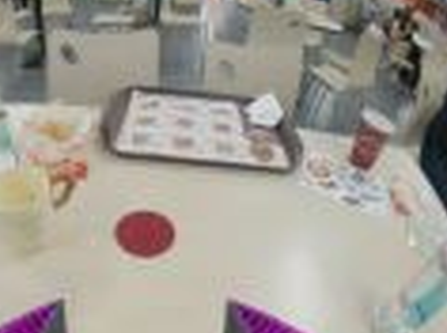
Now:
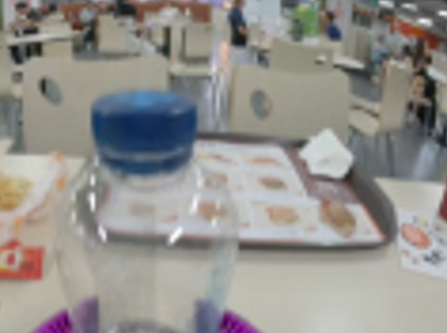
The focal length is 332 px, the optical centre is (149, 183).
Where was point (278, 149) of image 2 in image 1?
[232, 104]
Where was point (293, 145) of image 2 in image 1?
[244, 102]
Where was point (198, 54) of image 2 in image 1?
[189, 2]
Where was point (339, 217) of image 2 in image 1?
[261, 151]
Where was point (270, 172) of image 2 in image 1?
[222, 119]
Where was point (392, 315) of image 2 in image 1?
[284, 210]
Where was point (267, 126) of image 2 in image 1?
[230, 85]
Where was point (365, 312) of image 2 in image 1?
[265, 204]
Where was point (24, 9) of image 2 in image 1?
out of view
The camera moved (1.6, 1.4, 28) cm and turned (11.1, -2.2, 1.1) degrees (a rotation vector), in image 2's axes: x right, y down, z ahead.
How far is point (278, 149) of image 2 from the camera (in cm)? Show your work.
Match in image 1: (232, 104)
Lens distortion: too large to triangulate
Estimated depth ≈ 54.8 cm
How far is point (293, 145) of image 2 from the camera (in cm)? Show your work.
Match in image 1: (244, 102)
Lens distortion: too large to triangulate
Estimated depth ≈ 56.0 cm
